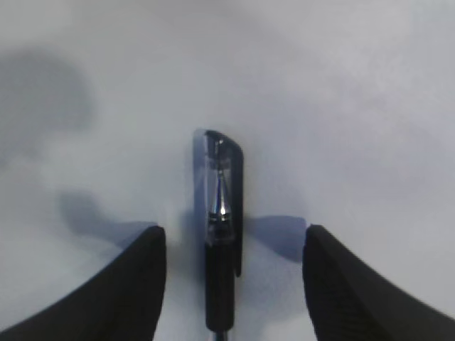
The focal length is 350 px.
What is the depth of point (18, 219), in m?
0.111
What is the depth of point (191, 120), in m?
0.109
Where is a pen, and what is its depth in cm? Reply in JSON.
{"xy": [223, 153], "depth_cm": 10.6}
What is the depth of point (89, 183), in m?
0.110
